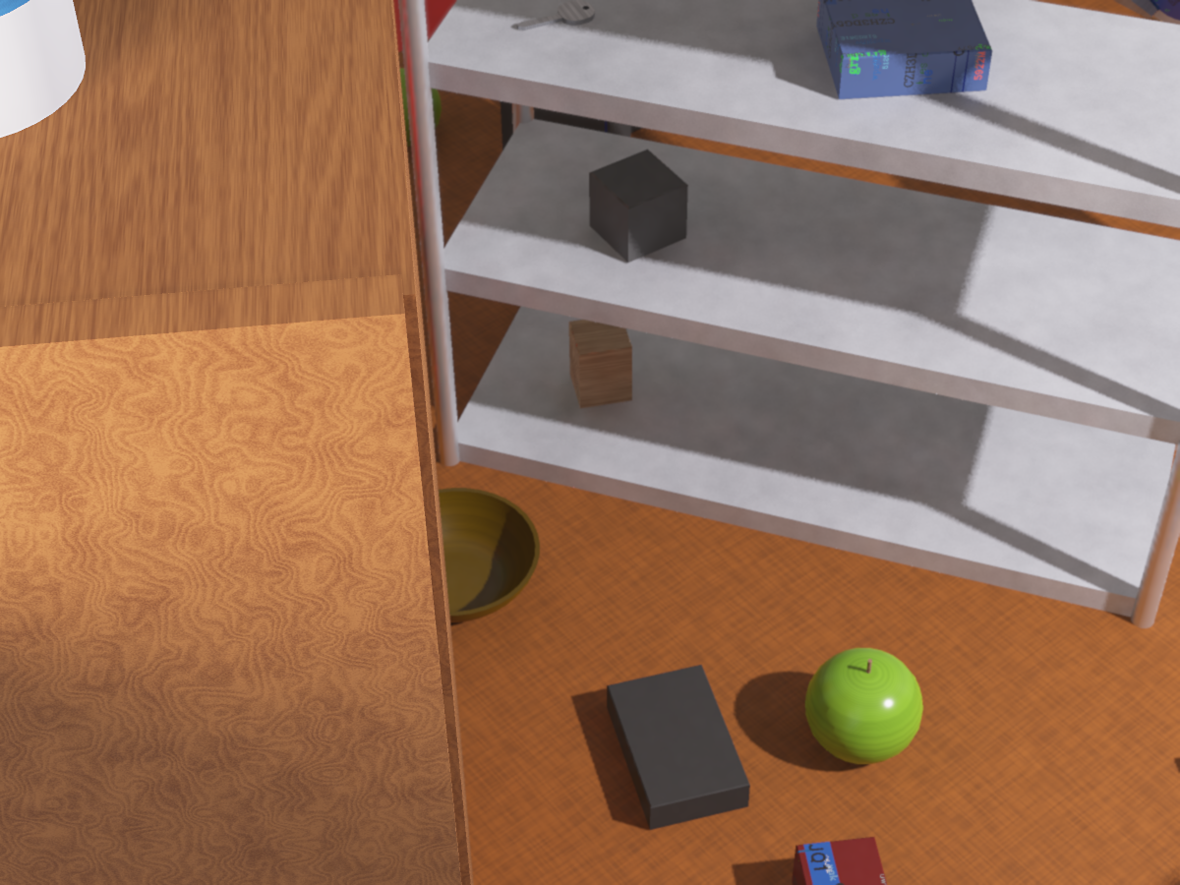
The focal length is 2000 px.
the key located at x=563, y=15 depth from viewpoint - 1.16 meters.
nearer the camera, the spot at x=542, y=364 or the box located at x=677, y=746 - The box located at x=677, y=746.
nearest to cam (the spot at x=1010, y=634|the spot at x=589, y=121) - The spot at x=1010, y=634.
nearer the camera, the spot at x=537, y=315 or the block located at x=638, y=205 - The block located at x=638, y=205.
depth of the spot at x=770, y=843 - 1.14 meters.
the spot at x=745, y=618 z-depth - 1.26 meters.
